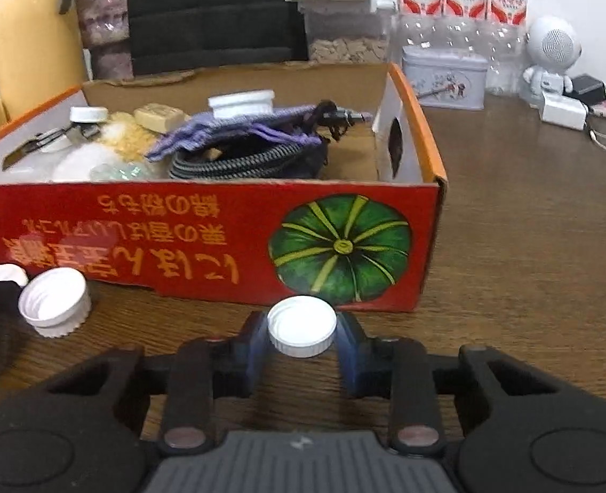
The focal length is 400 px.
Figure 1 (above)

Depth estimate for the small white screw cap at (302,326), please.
13cm
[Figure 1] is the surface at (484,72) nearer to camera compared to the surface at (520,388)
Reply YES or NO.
NO
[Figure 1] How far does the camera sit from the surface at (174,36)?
46cm
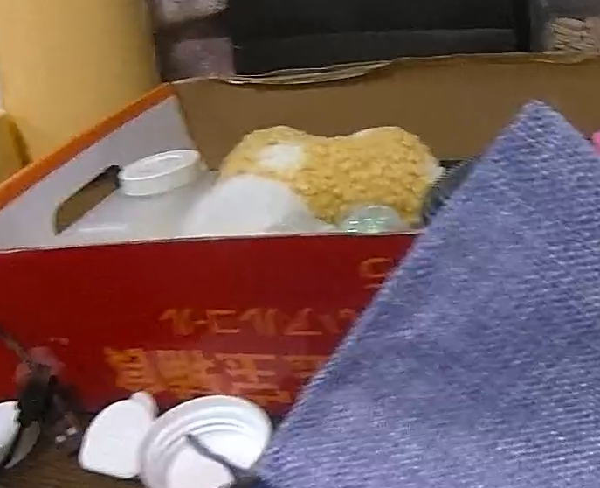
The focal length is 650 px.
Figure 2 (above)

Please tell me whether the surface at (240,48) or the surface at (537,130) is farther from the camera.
The surface at (240,48)
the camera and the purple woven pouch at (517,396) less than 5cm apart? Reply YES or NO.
NO
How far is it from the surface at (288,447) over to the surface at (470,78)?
27cm
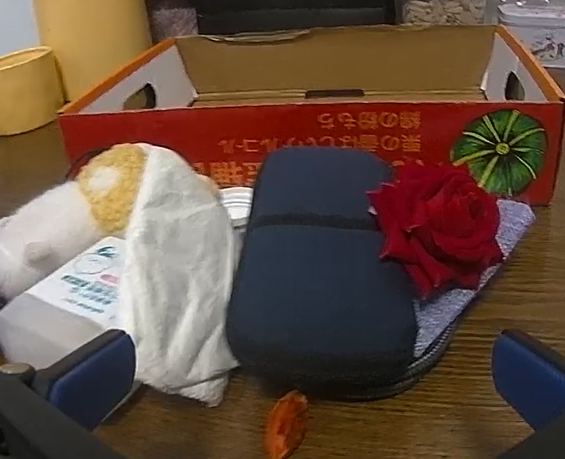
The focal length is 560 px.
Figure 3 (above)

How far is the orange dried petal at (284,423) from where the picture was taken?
20cm
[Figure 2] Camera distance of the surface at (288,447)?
12cm
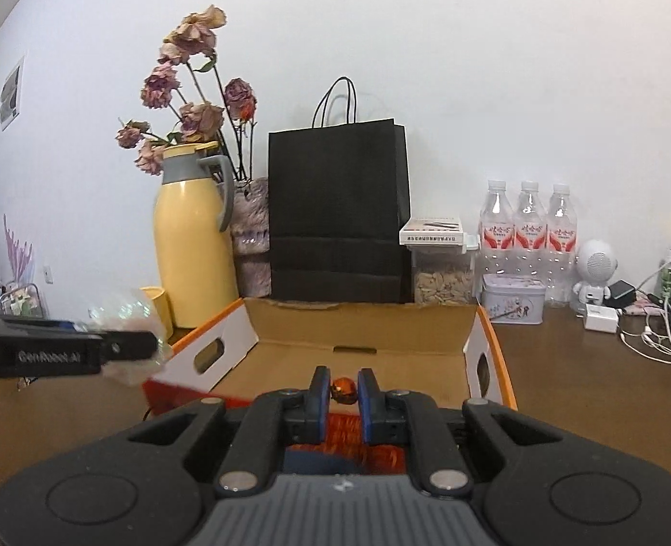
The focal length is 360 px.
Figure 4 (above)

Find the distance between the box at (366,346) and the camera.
45cm
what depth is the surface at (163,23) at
68cm
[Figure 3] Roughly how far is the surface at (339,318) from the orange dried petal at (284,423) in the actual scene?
4cm
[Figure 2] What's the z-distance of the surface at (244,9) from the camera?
53cm
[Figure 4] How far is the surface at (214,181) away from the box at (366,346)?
37cm
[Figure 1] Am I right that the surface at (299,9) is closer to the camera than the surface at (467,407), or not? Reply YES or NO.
NO
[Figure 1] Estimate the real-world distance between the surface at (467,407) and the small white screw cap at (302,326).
7cm
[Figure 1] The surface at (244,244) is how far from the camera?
17cm
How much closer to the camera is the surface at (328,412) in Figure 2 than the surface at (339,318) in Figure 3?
8cm
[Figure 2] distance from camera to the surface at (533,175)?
11cm
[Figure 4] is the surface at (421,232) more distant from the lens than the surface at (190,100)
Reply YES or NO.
NO
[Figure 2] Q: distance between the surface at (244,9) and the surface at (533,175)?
47cm
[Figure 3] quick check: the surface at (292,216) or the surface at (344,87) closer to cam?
The surface at (292,216)
